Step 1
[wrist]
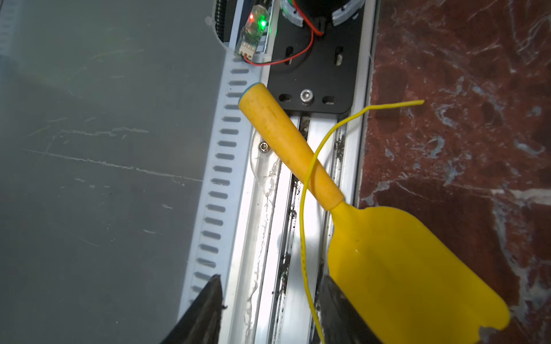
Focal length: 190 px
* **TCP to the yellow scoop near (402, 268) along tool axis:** 0.025 m
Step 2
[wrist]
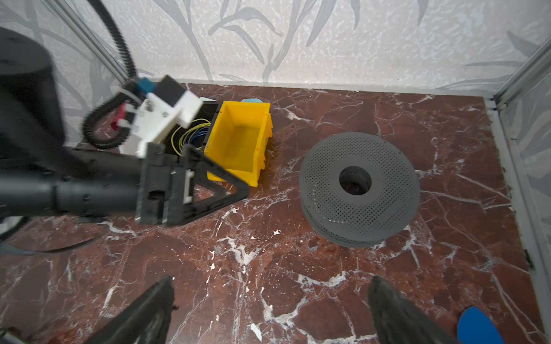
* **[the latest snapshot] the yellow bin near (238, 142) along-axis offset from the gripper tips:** 0.431 m
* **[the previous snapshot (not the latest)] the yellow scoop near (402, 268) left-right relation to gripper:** Right
